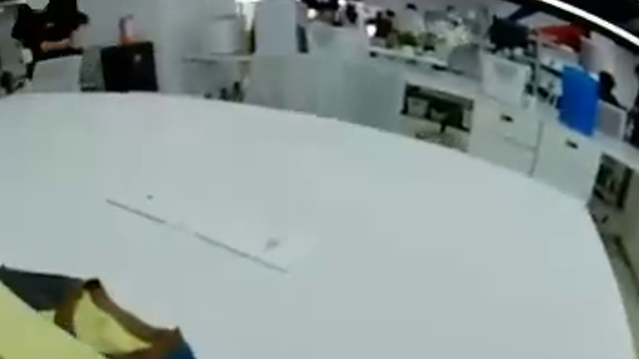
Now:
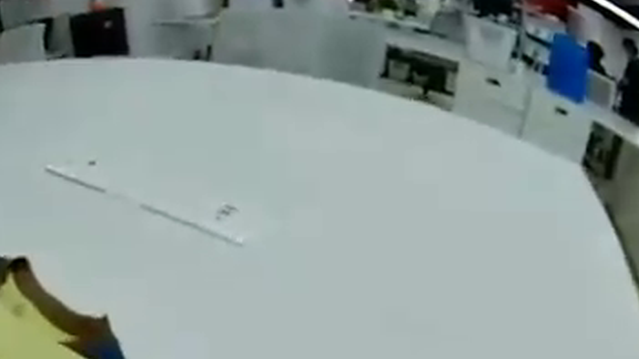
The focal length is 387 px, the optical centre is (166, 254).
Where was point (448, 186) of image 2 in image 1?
[455, 222]
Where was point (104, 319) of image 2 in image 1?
[176, 331]
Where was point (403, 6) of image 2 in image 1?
[422, 42]
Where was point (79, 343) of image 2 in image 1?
[150, 351]
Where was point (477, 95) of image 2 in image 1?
[491, 133]
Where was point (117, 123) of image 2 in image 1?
[162, 159]
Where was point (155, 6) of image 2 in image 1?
[184, 41]
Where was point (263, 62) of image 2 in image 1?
[290, 104]
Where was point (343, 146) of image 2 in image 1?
[364, 187]
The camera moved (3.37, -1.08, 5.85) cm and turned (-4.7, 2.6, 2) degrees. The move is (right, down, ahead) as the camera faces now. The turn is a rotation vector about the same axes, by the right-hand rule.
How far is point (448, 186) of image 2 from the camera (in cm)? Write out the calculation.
In image 1: (455, 222)
Lens distortion: too large to triangulate
Estimated depth ≈ 34.2 cm
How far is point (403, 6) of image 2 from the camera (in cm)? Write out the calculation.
In image 1: (422, 42)
Lens distortion: too large to triangulate
Estimated depth ≈ 343.5 cm
